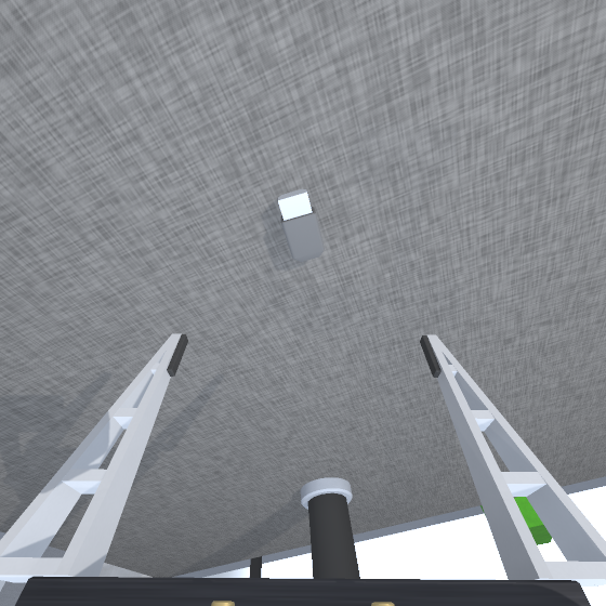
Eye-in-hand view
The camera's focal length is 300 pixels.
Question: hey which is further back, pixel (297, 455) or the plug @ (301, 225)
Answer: Pixel (297, 455)

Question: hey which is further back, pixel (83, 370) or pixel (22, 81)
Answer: Pixel (83, 370)

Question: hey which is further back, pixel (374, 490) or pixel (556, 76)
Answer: Pixel (374, 490)

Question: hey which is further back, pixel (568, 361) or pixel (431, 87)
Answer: Pixel (568, 361)

